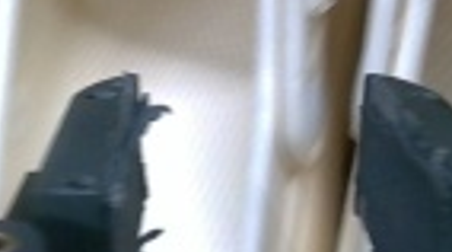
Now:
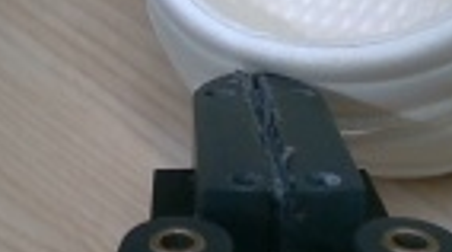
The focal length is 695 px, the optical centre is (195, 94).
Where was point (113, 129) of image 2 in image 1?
out of view
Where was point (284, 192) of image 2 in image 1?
out of view
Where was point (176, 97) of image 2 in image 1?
out of view
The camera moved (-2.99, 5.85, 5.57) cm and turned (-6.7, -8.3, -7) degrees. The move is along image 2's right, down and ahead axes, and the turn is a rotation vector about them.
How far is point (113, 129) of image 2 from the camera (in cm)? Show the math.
Match in image 1: out of view, so can't triangulate
Estimated depth ≈ 16.7 cm
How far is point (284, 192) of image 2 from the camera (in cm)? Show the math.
Match in image 1: out of view, so can't triangulate
Estimated depth ≈ 7.8 cm
